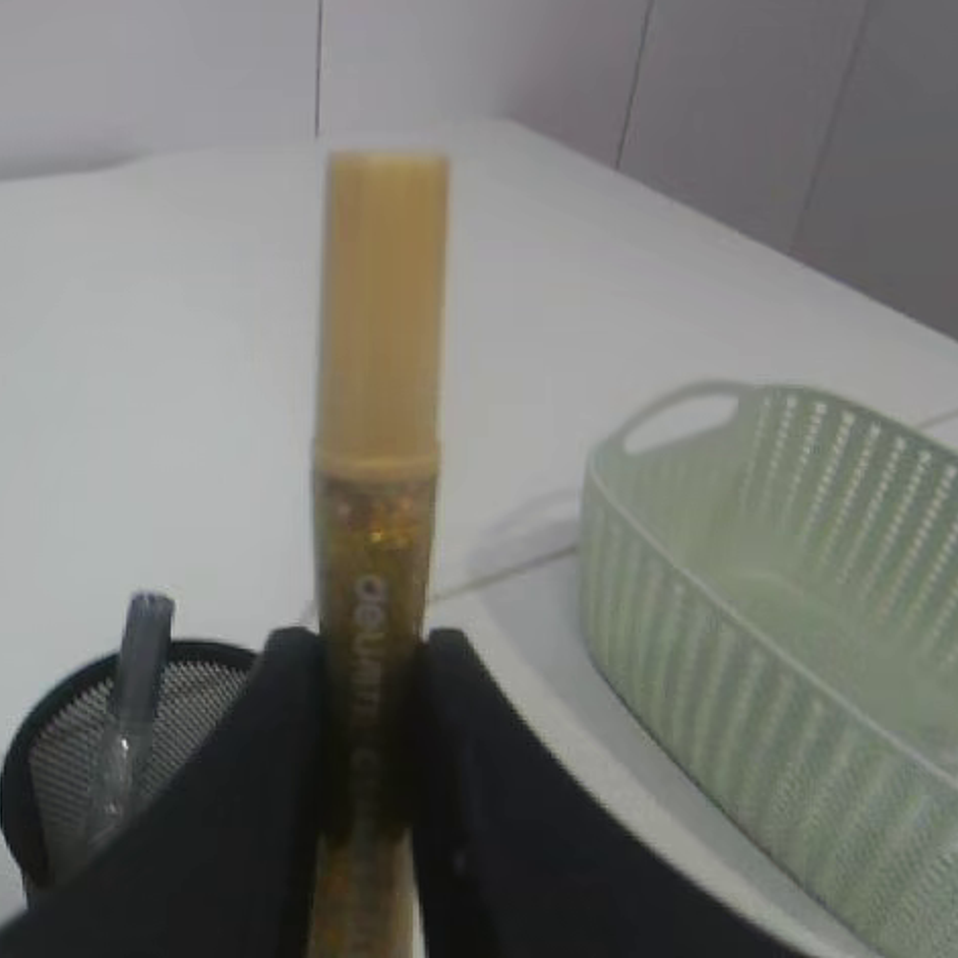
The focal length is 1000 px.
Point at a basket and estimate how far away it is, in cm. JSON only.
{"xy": [806, 594], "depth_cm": 46.3}
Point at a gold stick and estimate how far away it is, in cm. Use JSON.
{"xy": [379, 409], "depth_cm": 10.0}
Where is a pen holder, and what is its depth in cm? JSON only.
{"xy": [74, 763], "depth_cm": 27.2}
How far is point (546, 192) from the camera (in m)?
0.897
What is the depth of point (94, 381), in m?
0.595
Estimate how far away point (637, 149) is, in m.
1.191
